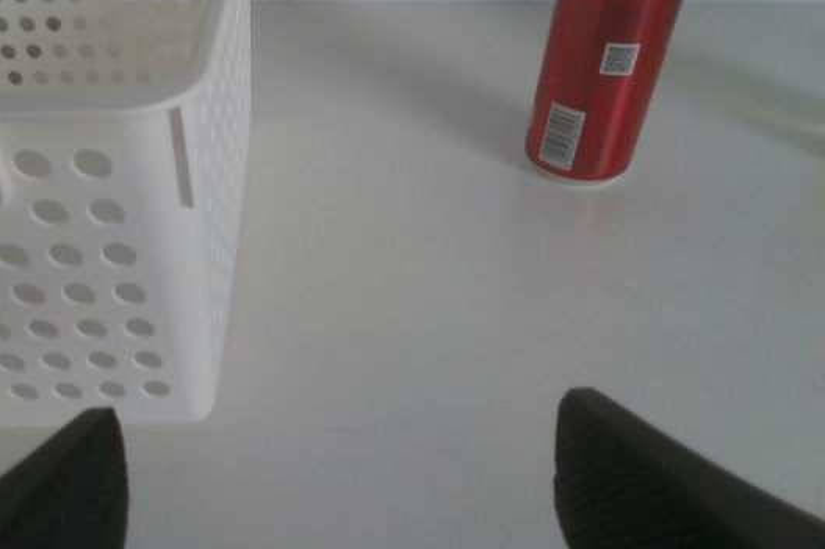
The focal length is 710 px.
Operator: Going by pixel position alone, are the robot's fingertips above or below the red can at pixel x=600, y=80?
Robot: below
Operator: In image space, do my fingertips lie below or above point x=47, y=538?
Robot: above
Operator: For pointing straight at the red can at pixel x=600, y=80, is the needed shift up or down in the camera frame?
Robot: up
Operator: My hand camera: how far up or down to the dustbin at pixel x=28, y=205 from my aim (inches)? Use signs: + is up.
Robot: 0.5
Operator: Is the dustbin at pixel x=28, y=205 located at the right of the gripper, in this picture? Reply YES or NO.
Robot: NO
